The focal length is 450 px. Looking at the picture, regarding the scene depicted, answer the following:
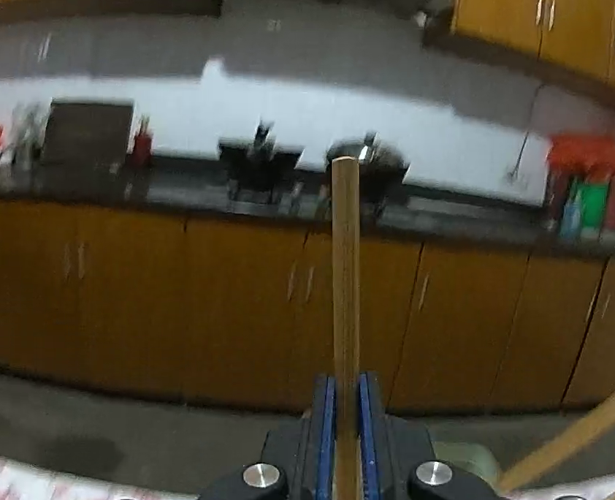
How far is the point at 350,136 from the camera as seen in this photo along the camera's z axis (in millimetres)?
1910

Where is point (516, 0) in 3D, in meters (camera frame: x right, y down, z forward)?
(0.798, -1.003, 1.445)

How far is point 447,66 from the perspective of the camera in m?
1.863

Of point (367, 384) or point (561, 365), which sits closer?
point (367, 384)

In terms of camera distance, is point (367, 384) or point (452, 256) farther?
point (452, 256)

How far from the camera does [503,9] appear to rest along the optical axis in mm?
1454

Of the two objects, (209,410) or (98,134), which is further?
(98,134)

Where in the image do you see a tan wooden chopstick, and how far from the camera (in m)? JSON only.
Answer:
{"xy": [345, 311], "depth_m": 0.115}

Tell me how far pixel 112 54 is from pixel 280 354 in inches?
58.46

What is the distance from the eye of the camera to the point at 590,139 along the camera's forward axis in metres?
1.860

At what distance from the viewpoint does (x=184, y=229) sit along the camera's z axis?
54.57 inches

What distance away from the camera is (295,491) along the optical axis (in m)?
0.072

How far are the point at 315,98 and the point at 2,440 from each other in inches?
70.98

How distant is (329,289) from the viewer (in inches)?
57.73

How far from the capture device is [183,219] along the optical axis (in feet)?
4.518

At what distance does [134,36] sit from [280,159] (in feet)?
3.140

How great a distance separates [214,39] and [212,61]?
3.83 inches

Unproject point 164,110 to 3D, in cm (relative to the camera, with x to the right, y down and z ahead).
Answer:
(-62.7, -60.5, 183.3)
